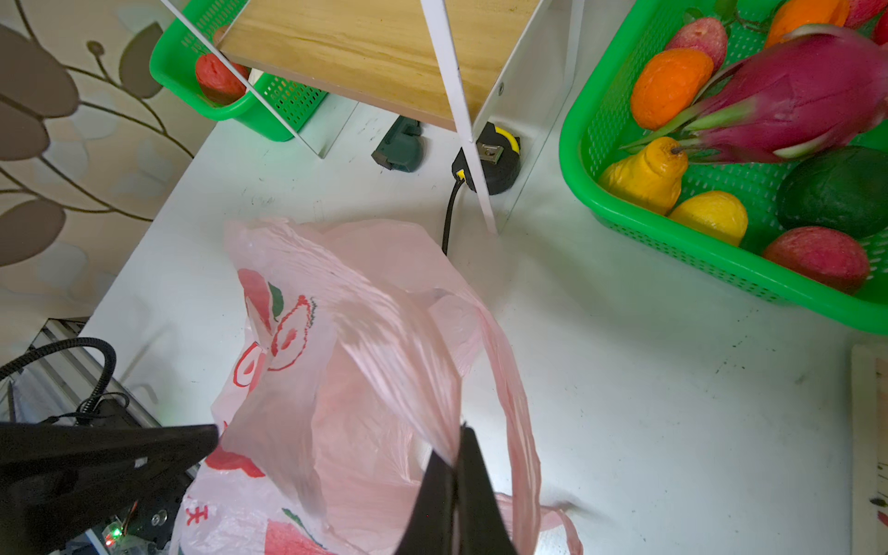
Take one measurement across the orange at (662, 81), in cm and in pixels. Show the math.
Real size ≈ 5.2 cm
Opposite edges: (644, 68), (691, 103)
Apparent size = √((691 - 644)² + (103 - 68)²) = 59 px
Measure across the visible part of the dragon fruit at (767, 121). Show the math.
Real size ≈ 9.1 cm
Opposite edges: (736, 63), (788, 160)
Apparent size = √((788 - 736)² + (160 - 63)²) = 110 px
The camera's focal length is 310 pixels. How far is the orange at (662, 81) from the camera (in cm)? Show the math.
Depth = focal length · real size / apparent size = 310 · 5.2 / 59 = 27.3 cm
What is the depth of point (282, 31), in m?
0.280
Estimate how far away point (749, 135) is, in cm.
25.2
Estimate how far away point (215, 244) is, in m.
0.451
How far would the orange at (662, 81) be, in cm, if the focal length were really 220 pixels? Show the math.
Depth = focal length · real size / apparent size = 220 · 5.2 / 59 = 19.4 cm
